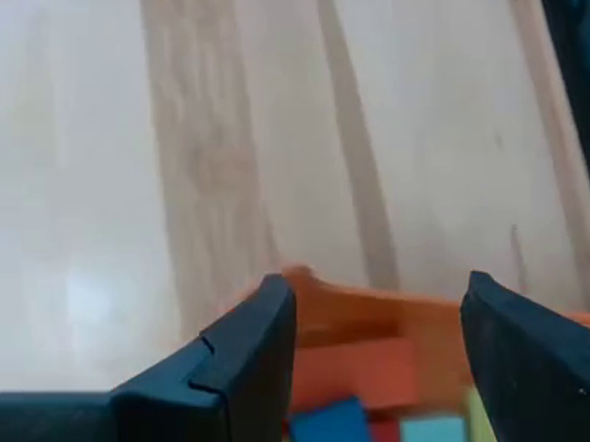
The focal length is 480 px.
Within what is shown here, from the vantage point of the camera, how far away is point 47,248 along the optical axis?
21.4 cm

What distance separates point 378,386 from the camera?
208mm

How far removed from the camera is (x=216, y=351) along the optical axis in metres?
0.071

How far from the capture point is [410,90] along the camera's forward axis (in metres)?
0.260

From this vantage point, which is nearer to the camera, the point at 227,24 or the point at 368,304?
the point at 368,304

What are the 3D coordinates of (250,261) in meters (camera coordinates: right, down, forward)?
(-0.021, 0.019, 0.227)

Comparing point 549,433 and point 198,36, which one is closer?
point 549,433

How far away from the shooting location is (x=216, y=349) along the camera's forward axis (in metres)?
0.071

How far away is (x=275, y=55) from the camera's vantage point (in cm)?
25.0

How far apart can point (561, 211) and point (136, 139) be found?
230 mm

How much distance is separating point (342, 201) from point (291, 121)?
48 mm

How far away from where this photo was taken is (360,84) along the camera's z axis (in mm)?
255

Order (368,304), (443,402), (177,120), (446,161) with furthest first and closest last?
(446,161)
(177,120)
(443,402)
(368,304)

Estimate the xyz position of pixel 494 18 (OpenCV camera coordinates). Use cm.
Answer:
(12.2, -12.4, 28.1)

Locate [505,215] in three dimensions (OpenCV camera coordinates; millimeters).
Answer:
(116, -3, 254)

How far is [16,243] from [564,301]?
0.269m

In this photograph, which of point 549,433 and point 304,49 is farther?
point 304,49

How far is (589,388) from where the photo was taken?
58 millimetres

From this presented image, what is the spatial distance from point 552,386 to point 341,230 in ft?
0.564

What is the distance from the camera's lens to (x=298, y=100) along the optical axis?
0.247m

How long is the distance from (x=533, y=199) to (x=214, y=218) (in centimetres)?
17.5

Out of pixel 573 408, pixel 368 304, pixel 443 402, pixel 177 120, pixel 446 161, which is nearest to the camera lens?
pixel 573 408

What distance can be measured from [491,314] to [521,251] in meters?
0.187
